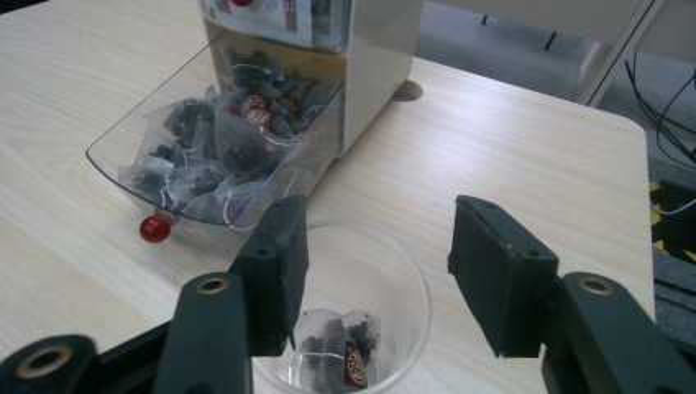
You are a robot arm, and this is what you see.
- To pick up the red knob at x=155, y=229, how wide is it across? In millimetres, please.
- approximately 17 millimetres
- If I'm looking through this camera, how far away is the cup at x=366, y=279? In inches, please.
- approximately 9.4 inches
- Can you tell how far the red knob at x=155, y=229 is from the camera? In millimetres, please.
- approximately 217 millimetres
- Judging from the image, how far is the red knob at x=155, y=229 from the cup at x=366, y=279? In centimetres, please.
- approximately 13.7 centimetres
